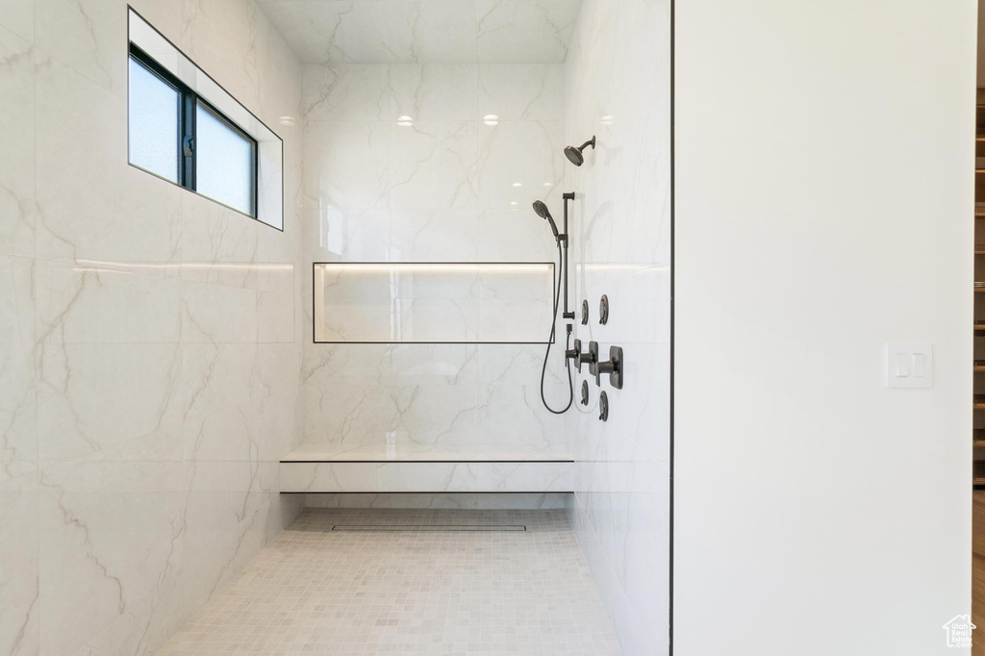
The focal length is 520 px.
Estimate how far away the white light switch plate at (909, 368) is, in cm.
108.2
